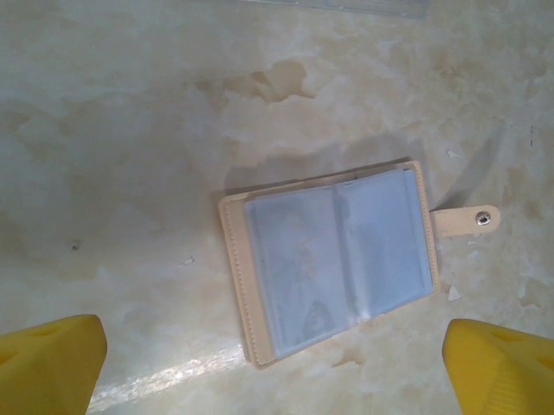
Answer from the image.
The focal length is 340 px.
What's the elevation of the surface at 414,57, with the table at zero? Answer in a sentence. It's 0 millimetres up.
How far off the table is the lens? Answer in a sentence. The camera is at 195 millimetres.
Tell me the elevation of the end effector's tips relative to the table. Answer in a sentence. I'd estimate 109 millimetres.
